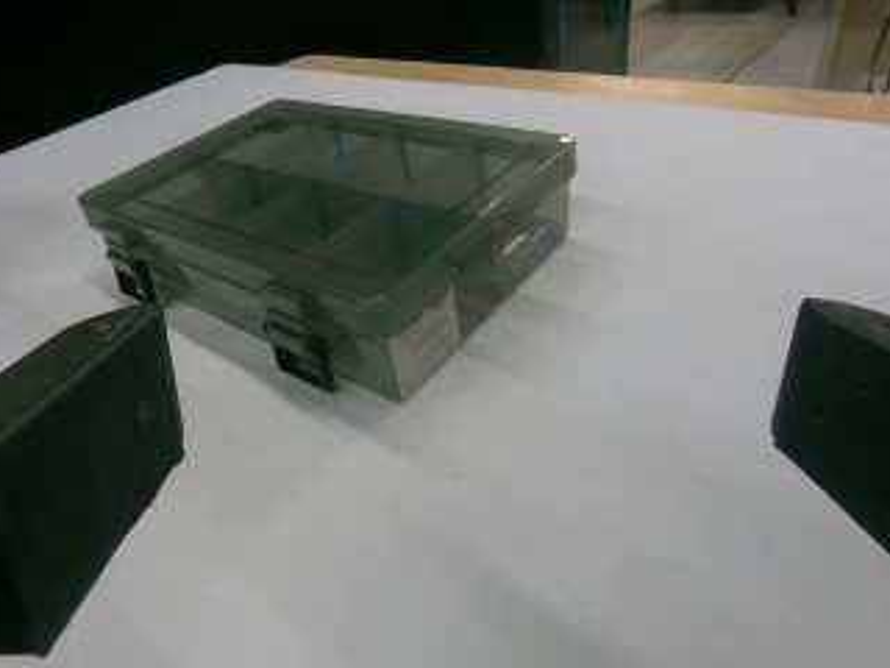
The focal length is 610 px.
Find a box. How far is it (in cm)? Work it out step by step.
Pixel: (312, 215)
Edges: (88, 216), (526, 273)
Span in pixels = sqrt((526 - 88)**2 + (273 - 216)**2) = 442 px
True span ~ 20.5 cm
Depth = focal length * true span / span in pixels = 610 * 20.5 / 442 = 28.3 cm
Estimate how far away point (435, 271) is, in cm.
20.1
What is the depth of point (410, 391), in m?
0.214
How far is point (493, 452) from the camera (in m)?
0.192
